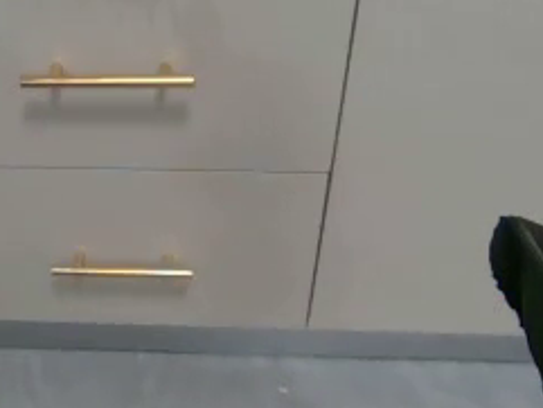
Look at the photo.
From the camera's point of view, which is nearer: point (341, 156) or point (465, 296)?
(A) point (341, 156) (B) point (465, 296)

(A)

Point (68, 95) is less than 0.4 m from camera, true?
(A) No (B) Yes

(A)

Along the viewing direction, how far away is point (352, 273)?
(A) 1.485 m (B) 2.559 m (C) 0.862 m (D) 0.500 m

(C)

